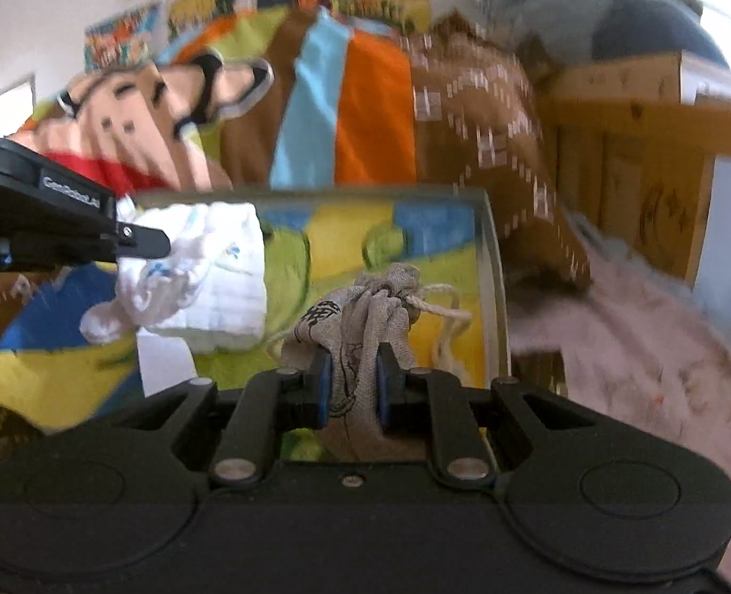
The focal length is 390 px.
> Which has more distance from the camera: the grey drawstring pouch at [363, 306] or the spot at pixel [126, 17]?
the spot at pixel [126, 17]
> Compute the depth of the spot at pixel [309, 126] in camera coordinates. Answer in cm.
39 centimetres
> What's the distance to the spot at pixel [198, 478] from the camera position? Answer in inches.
2 inches
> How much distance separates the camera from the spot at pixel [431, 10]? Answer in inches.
36 inches
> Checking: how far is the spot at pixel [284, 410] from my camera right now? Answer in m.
0.09 metres
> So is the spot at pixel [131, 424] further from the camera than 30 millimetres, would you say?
yes
